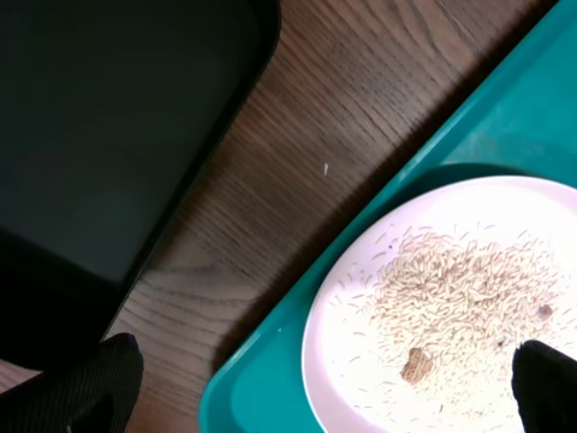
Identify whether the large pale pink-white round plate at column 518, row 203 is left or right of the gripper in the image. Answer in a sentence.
Measured against the claw, the large pale pink-white round plate at column 518, row 203 lies right.

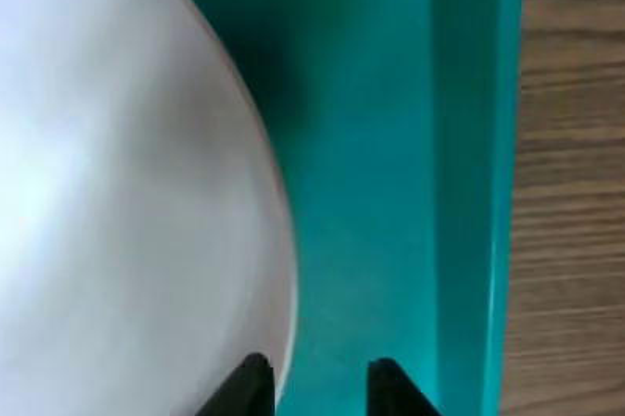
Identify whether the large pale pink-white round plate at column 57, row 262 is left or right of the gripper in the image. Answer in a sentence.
Measured against the claw, the large pale pink-white round plate at column 57, row 262 lies left.

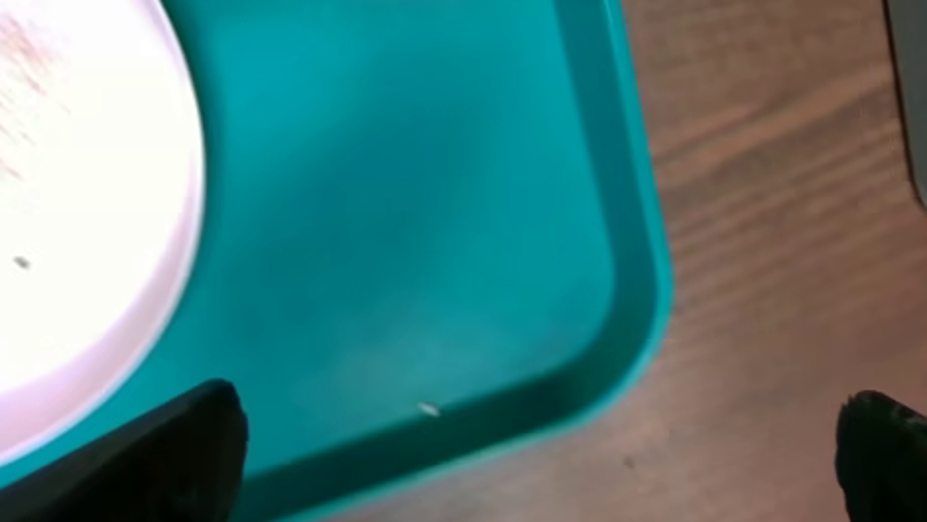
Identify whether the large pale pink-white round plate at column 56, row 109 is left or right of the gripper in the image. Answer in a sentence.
Measured against the claw, the large pale pink-white round plate at column 56, row 109 lies left.

